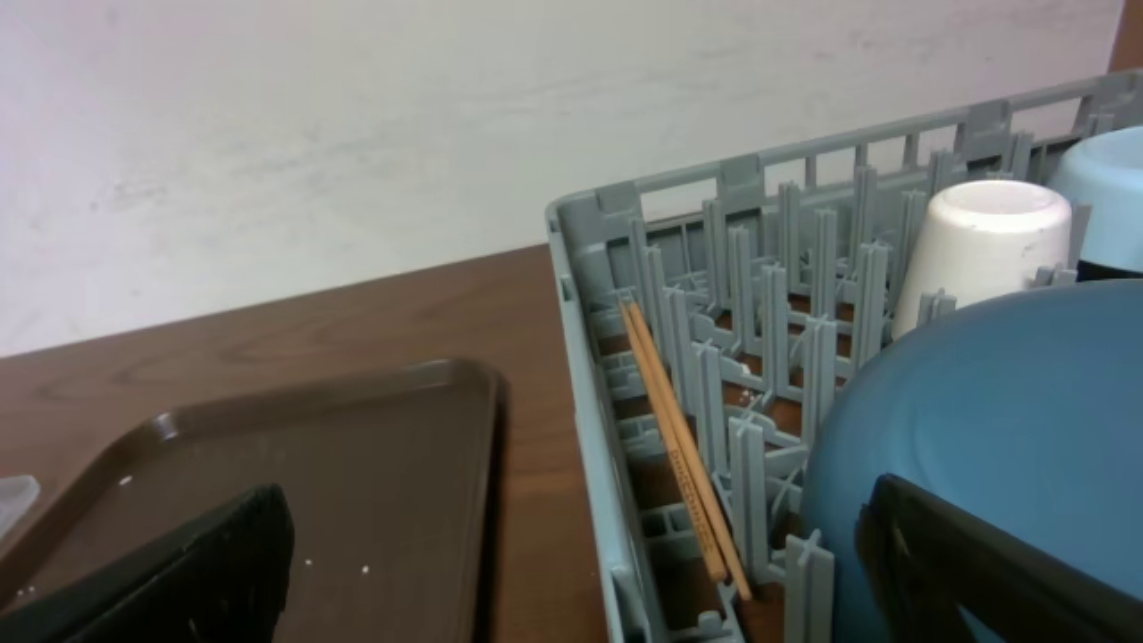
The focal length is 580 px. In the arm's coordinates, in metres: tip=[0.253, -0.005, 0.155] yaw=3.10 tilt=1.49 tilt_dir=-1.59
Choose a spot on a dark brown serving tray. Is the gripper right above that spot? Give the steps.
Dark brown serving tray: at (370, 443)
Where the gripper would land: below the picture
Offset right in the picture ≈ -0.174 m
Offset up in the picture ≈ 0.232 m
Picture right, in the arm's axes = (cos(yaw), sin(yaw)) = (cos(3.10), sin(3.10)) = (-0.999, 0.042)
Picture up, in the arm's axes = (-sin(yaw), cos(yaw)) = (-0.042, -0.999)
Move = offset right * picture right + offset up * picture up = -0.174 * (-0.999, 0.042) + 0.232 * (-0.042, -0.999) = (0.164, -0.239) m
Goal = tip + move = (0.253, -0.005) + (0.164, -0.239) = (0.417, -0.244) m
Distance to move = sqrt(0.164^2 + (-0.239)^2) = 0.290 m
Lined up (within 0.02 m)? 0.290 >= 0.02, so no
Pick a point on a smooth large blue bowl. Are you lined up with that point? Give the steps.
Smooth large blue bowl: at (990, 409)
Where the gripper would land: below the picture
Offset right in the picture ≈ 0.114 m
Offset up in the picture ≈ 0.070 m
Picture right, in the arm's axes = (cos(yaw), sin(yaw)) = (cos(3.10), sin(3.10)) = (-0.999, 0.042)
Picture up, in the arm's axes = (-sin(yaw), cos(yaw)) = (-0.042, -0.999)
Move = offset right * picture right + offset up * picture up = 0.114 * (-0.999, 0.042) + 0.070 * (-0.042, -0.999) = (-0.117, -0.065) m
Goal = tip + move = (0.253, -0.005) + (-0.117, -0.065) = (0.136, -0.070) m
Distance to move = sqrt((-0.117)^2 + (-0.065)^2) = 0.134 m
Lined up (within 0.02 m)? 0.134 >= 0.02, so no
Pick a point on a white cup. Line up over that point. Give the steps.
White cup: at (993, 234)
Where the gripper would land: below the picture
Offset right in the picture ≈ 0.186 m
Offset up in the picture ≈ 0.188 m
Picture right, in the arm's axes = (cos(yaw), sin(yaw)) = (cos(3.10), sin(3.10)) = (-0.999, 0.042)
Picture up, in the arm's axes = (-sin(yaw), cos(yaw)) = (-0.042, -0.999)
Move = offset right * picture right + offset up * picture up = 0.186 * (-0.999, 0.042) + 0.188 * (-0.042, -0.999) = (-0.194, -0.180) m
Goal = tip + move = (0.253, -0.005) + (-0.194, -0.180) = (0.059, -0.185) m
Distance to move = sqrt((-0.194)^2 + (-0.180)^2) = 0.265 m
Lined up to begin with (within 0.02 m)? 0.265 >= 0.02, so no
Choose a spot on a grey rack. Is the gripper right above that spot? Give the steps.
Grey rack: at (692, 261)
Where the gripper would land: below the picture
Offset right in the picture ≈ 0.070 m
Offset up in the picture ≈ 0.368 m
Picture right, in the arm's axes = (cos(yaw), sin(yaw)) = (cos(3.10), sin(3.10)) = (-0.999, 0.042)
Picture up, in the arm's axes = (-sin(yaw), cos(yaw)) = (-0.042, -0.999)
Move = offset right * picture right + offset up * picture up = 0.070 * (-0.999, 0.042) + 0.368 * (-0.042, -0.999) = (-0.085, -0.365) m
Goal = tip + move = (0.253, -0.005) + (-0.085, -0.365) = (0.168, -0.370) m
Distance to move = sqrt((-0.085)^2 + (-0.365)^2) = 0.375 m
Lined up (within 0.02 m)? 0.375 >= 0.02, so no
